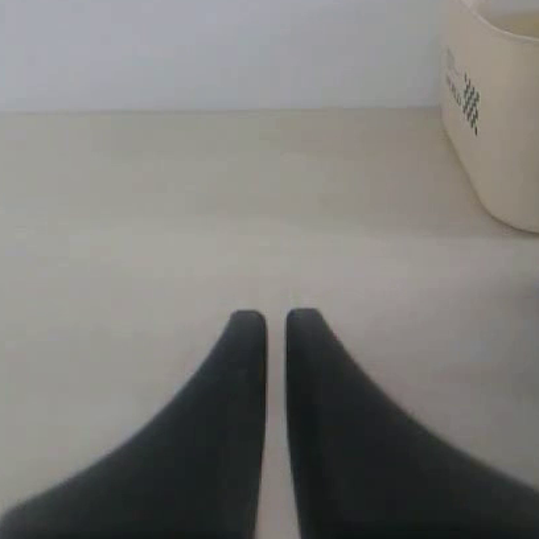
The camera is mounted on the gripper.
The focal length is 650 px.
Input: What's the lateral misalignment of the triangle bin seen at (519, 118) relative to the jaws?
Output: 15.0 cm right.
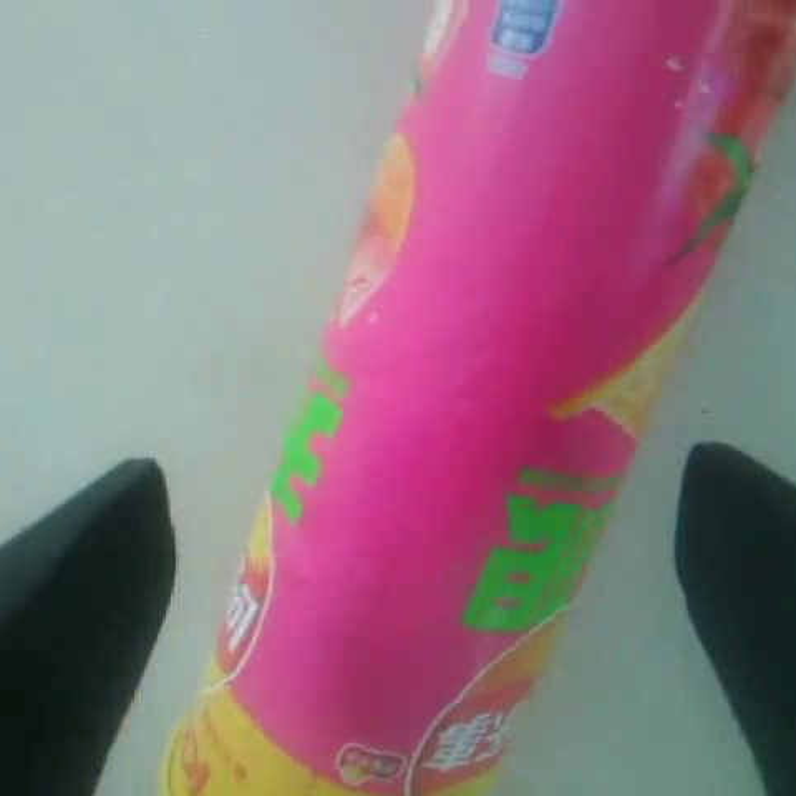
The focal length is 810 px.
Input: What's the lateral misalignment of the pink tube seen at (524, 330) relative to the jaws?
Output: 1.3 cm right.
